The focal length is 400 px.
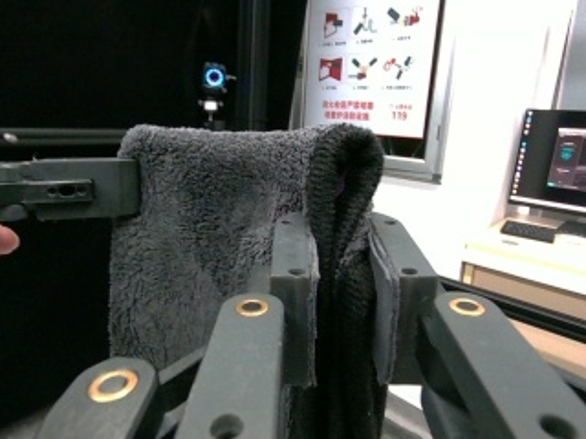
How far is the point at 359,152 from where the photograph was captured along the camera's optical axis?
0.103 m

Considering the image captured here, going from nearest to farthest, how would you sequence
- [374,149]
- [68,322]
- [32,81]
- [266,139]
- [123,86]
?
[374,149] → [266,139] → [32,81] → [123,86] → [68,322]

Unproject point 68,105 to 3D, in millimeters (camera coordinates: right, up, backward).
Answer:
(-618, 316, -1101)

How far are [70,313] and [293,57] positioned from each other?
1.138m

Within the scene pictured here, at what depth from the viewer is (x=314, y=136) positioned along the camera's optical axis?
0.111 m

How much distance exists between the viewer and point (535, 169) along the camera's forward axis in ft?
4.730

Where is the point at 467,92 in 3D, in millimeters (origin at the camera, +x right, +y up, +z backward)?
(543, 395, -1221)

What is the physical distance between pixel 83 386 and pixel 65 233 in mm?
1374

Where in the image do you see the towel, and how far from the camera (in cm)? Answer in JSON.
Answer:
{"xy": [215, 238], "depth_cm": 15.0}

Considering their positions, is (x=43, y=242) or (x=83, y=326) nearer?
(x=43, y=242)

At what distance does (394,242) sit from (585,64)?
1.868 meters

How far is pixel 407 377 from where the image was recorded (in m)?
0.080

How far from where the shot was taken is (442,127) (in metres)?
1.219

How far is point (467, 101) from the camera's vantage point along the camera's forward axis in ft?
4.048

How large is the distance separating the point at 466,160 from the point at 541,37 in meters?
0.660

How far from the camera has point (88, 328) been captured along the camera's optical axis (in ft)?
4.557

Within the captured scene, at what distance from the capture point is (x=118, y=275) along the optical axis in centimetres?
17.7

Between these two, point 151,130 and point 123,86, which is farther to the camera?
point 123,86
